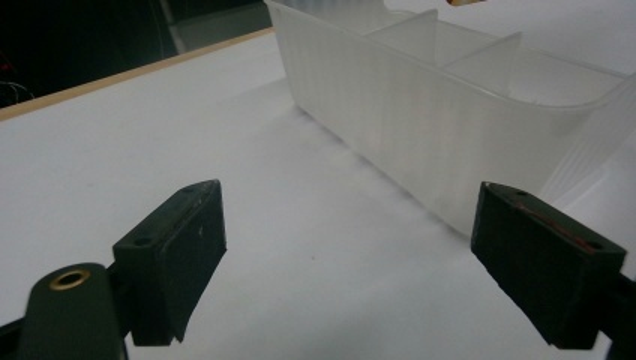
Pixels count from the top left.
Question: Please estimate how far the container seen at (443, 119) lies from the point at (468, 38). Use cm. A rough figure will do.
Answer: Around 15 centimetres.

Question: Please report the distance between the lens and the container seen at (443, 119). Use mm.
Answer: Estimated at 160 millimetres.

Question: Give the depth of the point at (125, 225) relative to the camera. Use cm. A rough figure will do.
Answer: 22 centimetres from the camera.

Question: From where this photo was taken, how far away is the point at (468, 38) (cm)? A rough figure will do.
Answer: 26 centimetres from the camera.

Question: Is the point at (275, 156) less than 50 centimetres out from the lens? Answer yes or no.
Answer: Yes.

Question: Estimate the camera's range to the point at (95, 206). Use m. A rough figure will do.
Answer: Roughly 0.24 metres.

